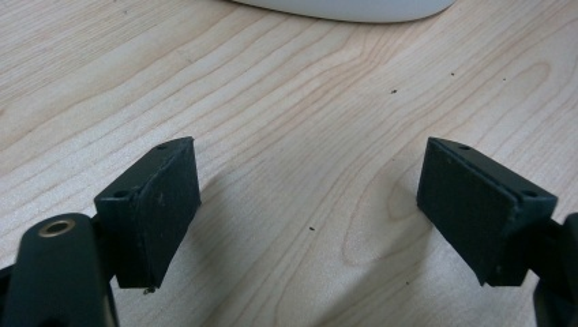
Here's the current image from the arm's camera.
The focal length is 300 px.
[request] Range to the surface at (536, 64)? Round it.
[reply] 0.13 meters
[request] between the surface at (368, 36) and the surface at (371, 275) which is further from camera
[reply] The surface at (368, 36)
[request] The surface at (8, 209) is how far from the surface at (356, 23)? Round it.
[reply] 0.16 meters
[request] Estimate the camera's range to the surface at (412, 44). Round it.
[reply] 0.13 meters
[request] How far is the surface at (8, 209) from me, looking through this camera? Round it.
[reply] 0.10 meters
